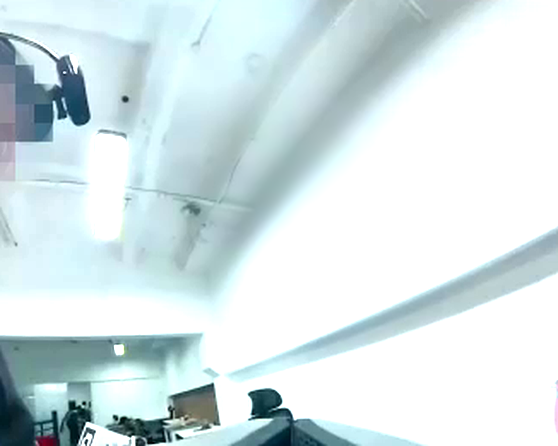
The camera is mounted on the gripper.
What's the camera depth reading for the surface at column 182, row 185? 2.85 m
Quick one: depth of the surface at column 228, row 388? 3.01 m
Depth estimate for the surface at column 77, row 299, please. 2.76 m
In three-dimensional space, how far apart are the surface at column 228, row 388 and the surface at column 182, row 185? 2.69 m
